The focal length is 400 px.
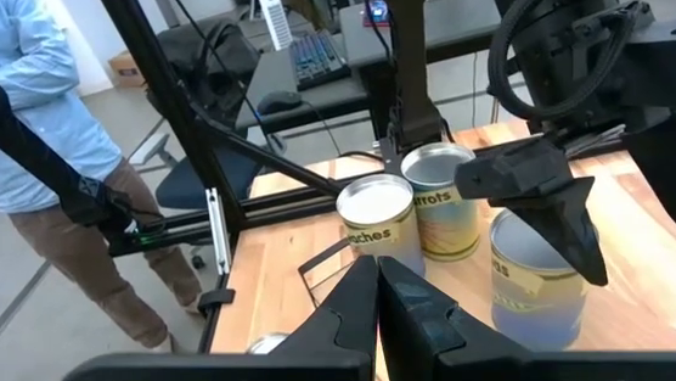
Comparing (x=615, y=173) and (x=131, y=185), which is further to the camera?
(x=131, y=185)

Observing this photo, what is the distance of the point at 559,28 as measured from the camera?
0.727 ft

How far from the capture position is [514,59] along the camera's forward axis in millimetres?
253

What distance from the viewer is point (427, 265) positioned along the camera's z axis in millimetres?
394

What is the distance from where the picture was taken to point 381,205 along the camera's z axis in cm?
34.4

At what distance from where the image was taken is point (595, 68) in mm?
208

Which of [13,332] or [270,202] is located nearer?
[270,202]

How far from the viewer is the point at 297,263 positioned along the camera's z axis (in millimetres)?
662

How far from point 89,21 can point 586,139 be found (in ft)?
19.192

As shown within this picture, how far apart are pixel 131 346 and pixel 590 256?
189.2cm

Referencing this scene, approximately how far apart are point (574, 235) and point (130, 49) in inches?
24.04

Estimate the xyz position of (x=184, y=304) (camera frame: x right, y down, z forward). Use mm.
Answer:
(-655, 489, 1659)

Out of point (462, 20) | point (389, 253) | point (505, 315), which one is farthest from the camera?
point (462, 20)

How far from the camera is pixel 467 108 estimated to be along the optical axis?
2356mm

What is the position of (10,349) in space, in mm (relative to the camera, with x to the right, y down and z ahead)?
(-1559, 759, 1840)

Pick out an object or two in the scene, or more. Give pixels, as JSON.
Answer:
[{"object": "light blue shirt", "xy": [17, 102]}]

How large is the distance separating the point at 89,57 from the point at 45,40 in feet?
15.633

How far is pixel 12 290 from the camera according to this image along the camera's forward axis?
2235 millimetres
